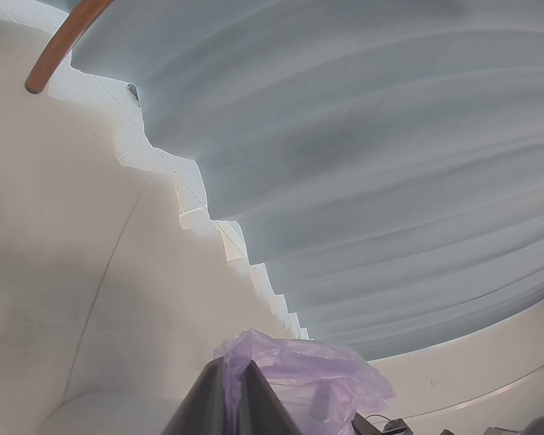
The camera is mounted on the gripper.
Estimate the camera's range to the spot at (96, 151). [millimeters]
Somewhere near 258 mm.

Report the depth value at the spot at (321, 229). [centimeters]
I'd estimate 57.5 cm.

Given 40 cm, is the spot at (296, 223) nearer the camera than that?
no

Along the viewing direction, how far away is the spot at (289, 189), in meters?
Around 0.425 m.

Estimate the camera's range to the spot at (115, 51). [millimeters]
It's roughly 239 mm from the lens.

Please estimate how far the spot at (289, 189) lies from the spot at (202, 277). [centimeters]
About 24.4 cm, straight-line.

